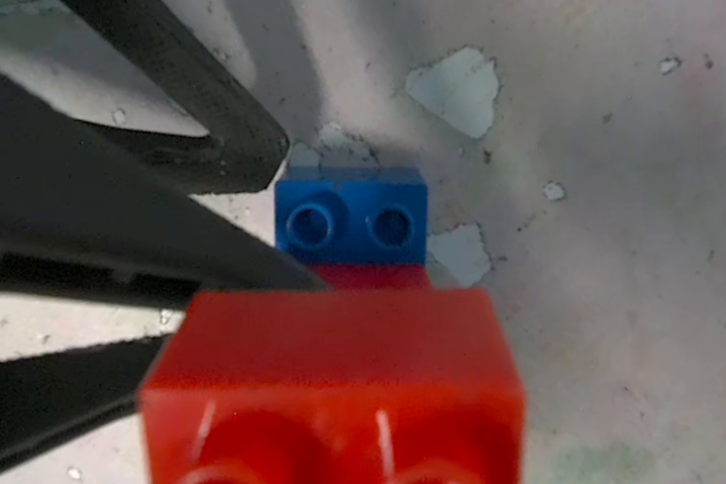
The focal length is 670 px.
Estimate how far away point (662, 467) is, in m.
0.167
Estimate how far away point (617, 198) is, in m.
0.155
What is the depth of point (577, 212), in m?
0.156
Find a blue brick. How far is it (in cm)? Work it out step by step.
Pixel: (350, 217)
Opposite edges: (275, 215), (426, 215)
Apparent size = 426 - 275 = 151 px
Real size ≈ 3.0 cm
Distance from the camera = focal length · real size / apparent size = 670 · 3.0 / 151 = 13.3 cm
